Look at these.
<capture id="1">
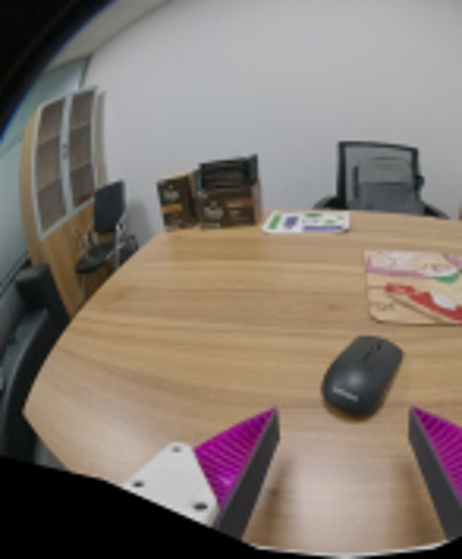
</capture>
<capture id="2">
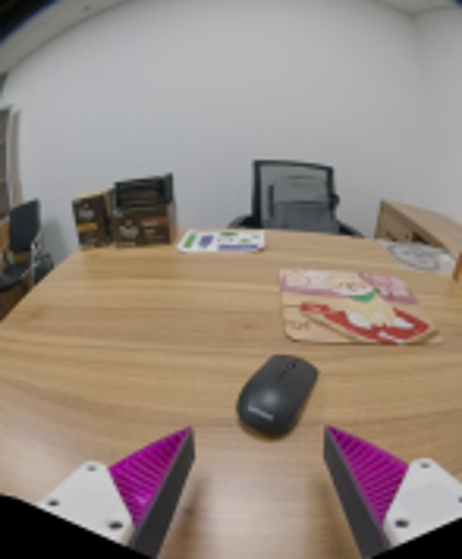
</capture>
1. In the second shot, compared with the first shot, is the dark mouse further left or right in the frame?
left
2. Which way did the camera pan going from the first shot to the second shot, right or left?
right
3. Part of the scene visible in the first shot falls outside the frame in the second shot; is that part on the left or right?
left
